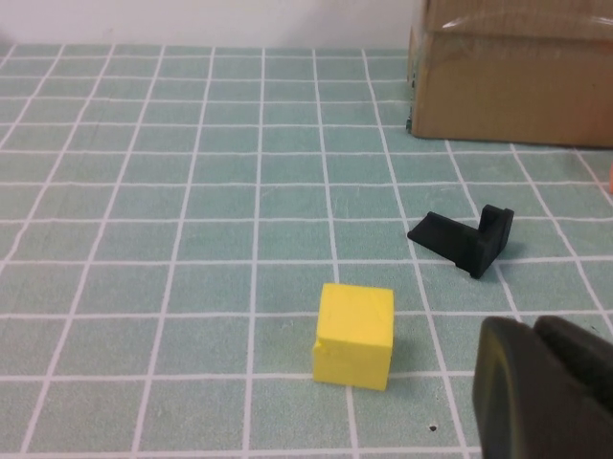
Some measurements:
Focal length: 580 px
width of the yellow block in scene = 3.4 cm
viewer distance to the yellow block = 26.0 cm
